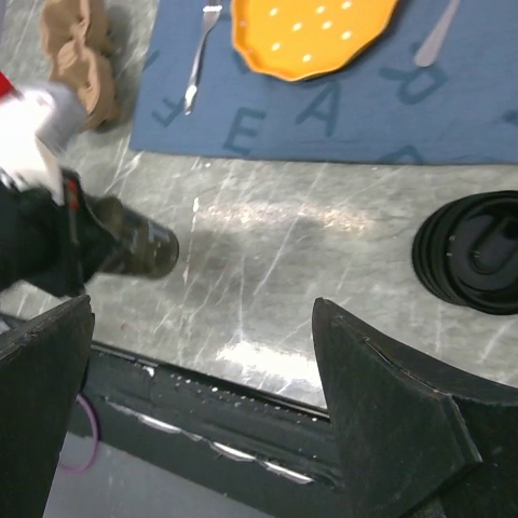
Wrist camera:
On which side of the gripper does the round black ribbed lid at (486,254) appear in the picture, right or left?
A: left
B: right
B

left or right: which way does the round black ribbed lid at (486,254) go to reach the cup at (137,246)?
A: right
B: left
B

